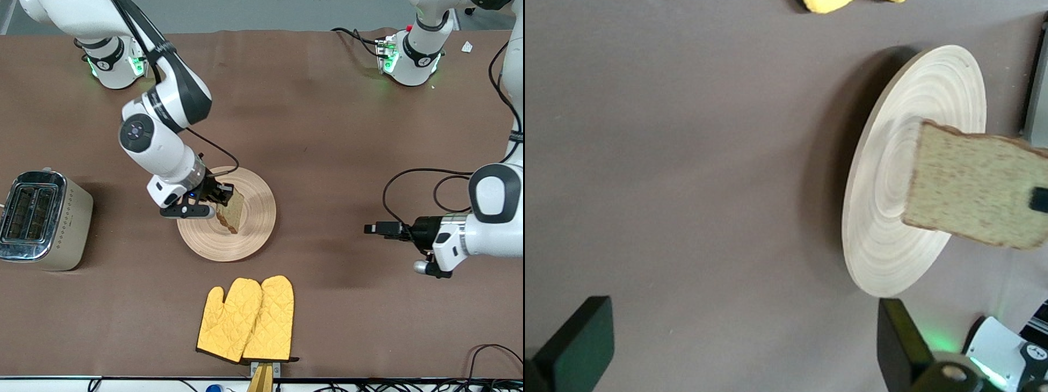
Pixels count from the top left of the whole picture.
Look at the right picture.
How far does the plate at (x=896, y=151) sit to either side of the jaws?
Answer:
15.2 centimetres right
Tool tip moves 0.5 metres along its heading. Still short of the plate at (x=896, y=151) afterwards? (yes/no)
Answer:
no
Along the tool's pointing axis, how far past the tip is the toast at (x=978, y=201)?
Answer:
29.9 centimetres
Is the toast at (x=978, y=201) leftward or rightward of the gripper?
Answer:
right
